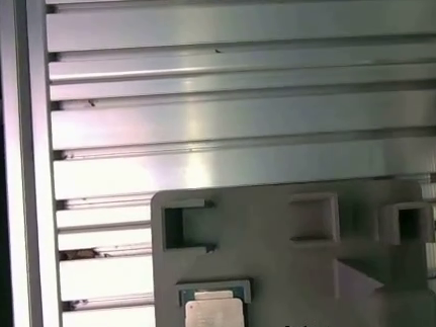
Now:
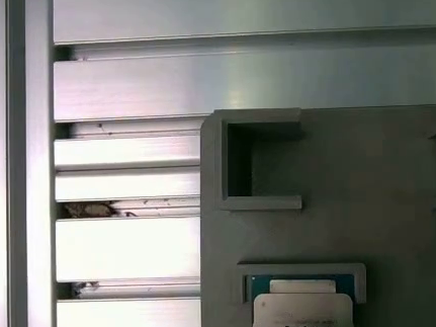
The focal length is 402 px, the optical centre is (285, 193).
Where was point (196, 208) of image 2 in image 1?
[149, 249]
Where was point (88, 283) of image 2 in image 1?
[81, 301]
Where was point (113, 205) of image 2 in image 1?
[96, 249]
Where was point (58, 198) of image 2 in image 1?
[60, 248]
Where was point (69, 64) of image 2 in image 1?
[63, 162]
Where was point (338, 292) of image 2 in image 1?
[234, 297]
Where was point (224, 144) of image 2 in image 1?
[162, 219]
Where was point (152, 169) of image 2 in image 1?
[120, 227]
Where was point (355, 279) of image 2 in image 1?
[244, 289]
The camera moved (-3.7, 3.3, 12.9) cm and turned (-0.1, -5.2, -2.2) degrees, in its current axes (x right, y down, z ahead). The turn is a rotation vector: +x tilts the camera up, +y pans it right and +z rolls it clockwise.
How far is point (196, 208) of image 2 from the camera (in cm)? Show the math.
Match in image 1: (149, 249)
Lens distortion: small
With the camera's turn undone = (149, 249) rotated by (0.1, 5.2, 2.2) degrees = (187, 242)
Shift in y = 242 − 208 = 34 px
Pixels from centre = 242 − 193 = 49 px
Depth = (focal length × move down − pixels from centre × move ahead) ÷ shift = (402 × 3.3 − 49 × 12.9) ÷ 34 = (1326.6 − 632.1) ÷ 34 = 694.5 ÷ 34 = 20.4 cm
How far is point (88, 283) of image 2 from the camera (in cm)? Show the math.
Match in image 1: (81, 301)
Lens distortion: small
With the camera's turn undone = (81, 301) rotated by (0.1, 5.2, 2.2) degrees = (121, 289)
Shift in x = 121 − 88 = 33 px
Pixels from centre = 121 − 285 = -164 px
Depth = (focal length × move right − pixels from centre × move ahead) ÷ shift = (402 × (-3.7) − (-164) × 12.9) ÷ 33 = (-1487.4 − (-2115.6)) ÷ 33 = 628.2 ÷ 33 = 19.0 cm
